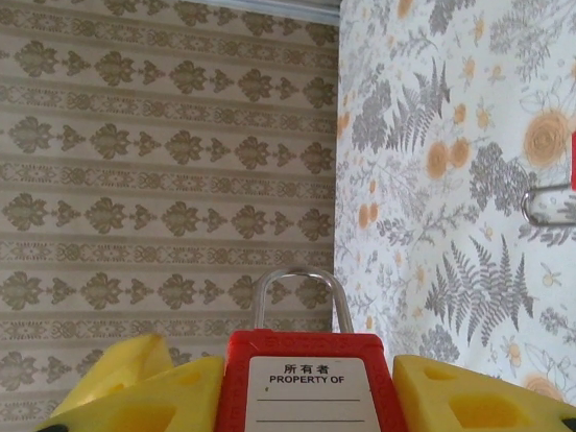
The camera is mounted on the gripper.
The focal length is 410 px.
[INFO] the red plastic padlock at pixel (305,413) depth (from camera): 7.8 cm
[INFO] the surface at (430,26) z distance from camera: 46.2 cm
[INFO] the surface at (397,403) distance from lens: 8.1 cm
[INFO] viewer distance to the surface at (436,173): 43.5 cm
[INFO] the surface at (195,286) vs the surface at (484,352) farther: the surface at (195,286)
[INFO] measured depth of the surface at (517,303): 31.2 cm
